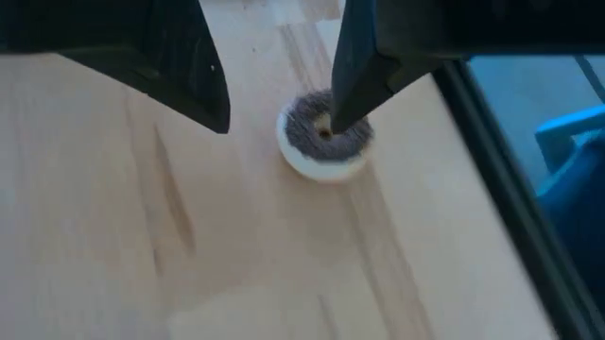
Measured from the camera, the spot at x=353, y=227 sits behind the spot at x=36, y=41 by 4.8 in.
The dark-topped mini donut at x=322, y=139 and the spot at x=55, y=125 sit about 5.1 in from each other.
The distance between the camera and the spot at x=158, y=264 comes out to 5.3 in.
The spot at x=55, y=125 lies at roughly 5.8 in from the camera.
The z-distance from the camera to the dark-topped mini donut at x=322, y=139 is 5.7 in.
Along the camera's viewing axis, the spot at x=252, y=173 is 6.2 in out.
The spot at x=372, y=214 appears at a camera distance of 6.5 in.
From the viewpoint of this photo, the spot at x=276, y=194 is 6.1 in away.
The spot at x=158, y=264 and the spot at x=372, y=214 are 4.3 in apart.
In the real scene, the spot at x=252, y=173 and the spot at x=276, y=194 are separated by 0.6 in, point to point.
